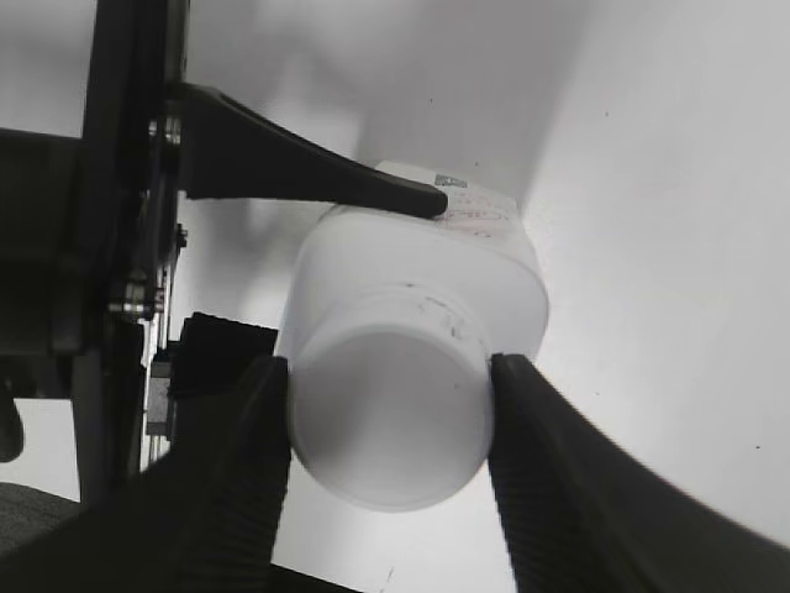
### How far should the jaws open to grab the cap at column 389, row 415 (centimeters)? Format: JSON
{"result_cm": 3.4}

